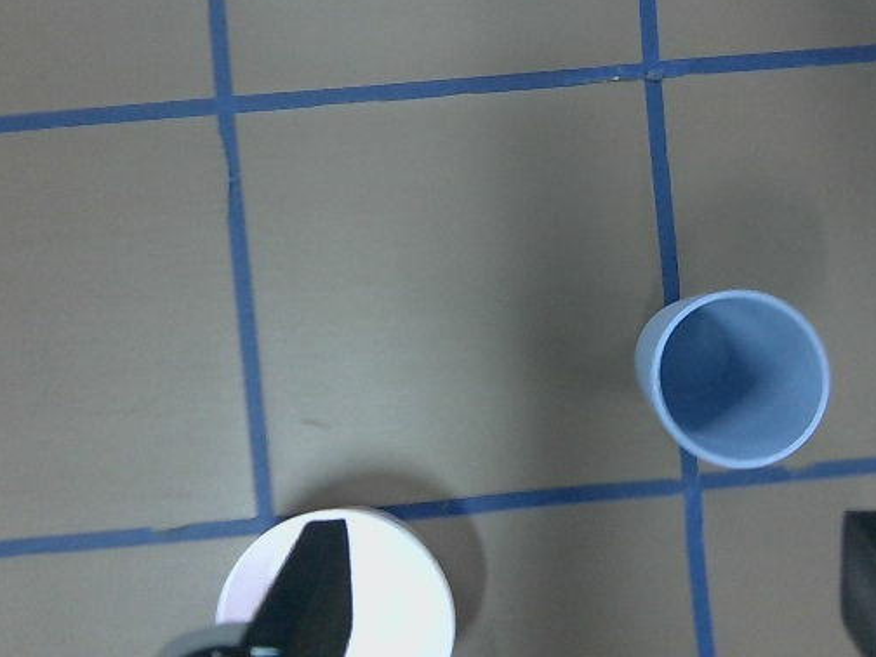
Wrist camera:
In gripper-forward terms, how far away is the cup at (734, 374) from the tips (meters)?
About 0.296 m, forward only.
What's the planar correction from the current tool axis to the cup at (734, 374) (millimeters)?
It's 105 mm right and 50 mm down in the gripper's frame.
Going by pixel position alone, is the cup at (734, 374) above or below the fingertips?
In the image, the cup at (734, 374) is above the fingertips.
